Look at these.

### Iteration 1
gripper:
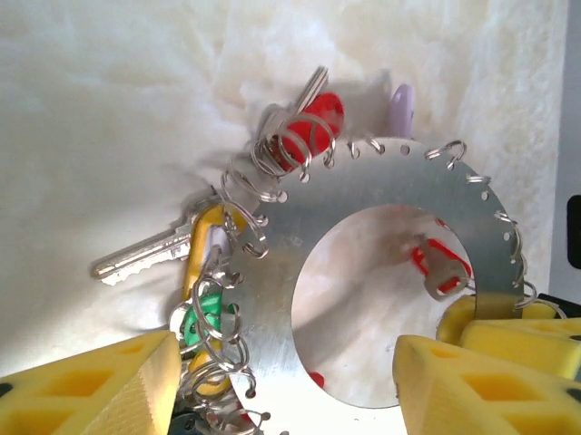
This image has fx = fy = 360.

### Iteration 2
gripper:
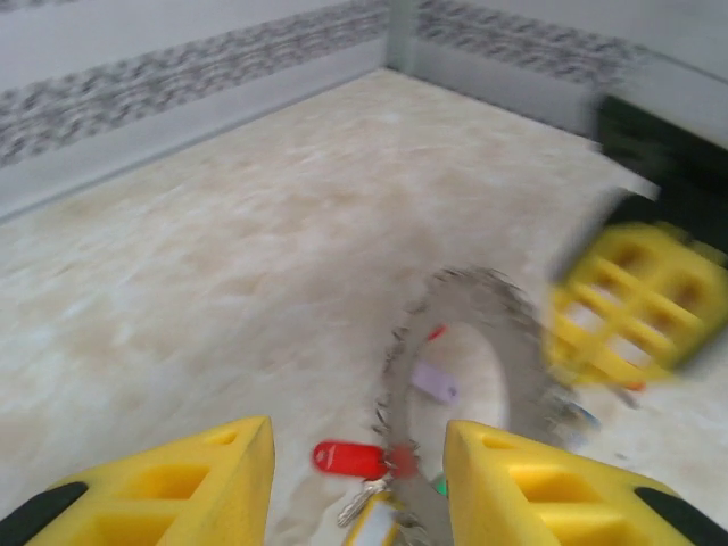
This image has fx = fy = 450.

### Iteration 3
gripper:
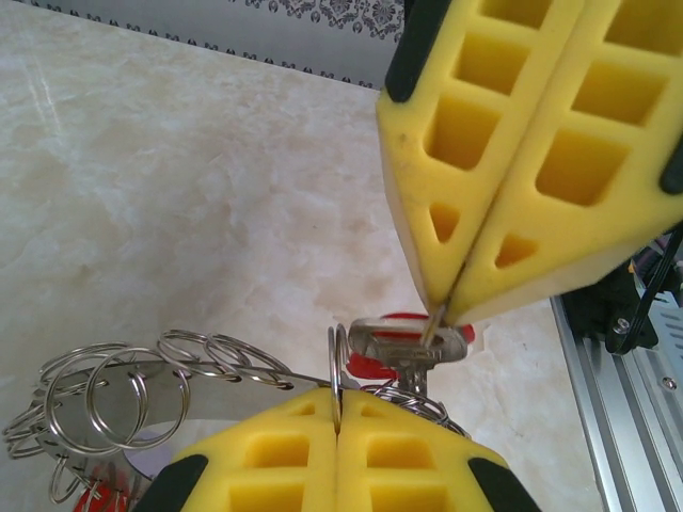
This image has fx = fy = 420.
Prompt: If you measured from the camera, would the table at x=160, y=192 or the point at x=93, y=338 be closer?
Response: The closer one is the point at x=93, y=338.

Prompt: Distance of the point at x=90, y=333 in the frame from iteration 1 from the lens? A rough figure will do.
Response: It's 11 centimetres away.

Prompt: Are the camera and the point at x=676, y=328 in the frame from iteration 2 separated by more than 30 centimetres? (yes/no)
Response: No

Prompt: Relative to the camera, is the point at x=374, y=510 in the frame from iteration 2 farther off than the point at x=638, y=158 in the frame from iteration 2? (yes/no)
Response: Yes

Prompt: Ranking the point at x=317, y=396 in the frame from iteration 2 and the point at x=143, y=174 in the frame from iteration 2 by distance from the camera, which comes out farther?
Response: It would be the point at x=143, y=174 in the frame from iteration 2.

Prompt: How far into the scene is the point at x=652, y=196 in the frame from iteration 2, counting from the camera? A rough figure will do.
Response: 14 centimetres.

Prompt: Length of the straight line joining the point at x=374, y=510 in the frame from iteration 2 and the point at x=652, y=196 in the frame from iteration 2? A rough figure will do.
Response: My estimate is 23 centimetres.

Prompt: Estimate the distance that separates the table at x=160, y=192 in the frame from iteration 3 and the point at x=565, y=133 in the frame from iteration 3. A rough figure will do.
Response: Best guess: 35 centimetres.

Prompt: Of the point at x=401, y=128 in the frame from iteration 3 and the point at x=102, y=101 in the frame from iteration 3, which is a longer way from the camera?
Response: The point at x=102, y=101 in the frame from iteration 3.

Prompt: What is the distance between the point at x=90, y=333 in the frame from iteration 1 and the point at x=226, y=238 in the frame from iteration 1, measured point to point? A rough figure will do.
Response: Best guess: 5 centimetres.

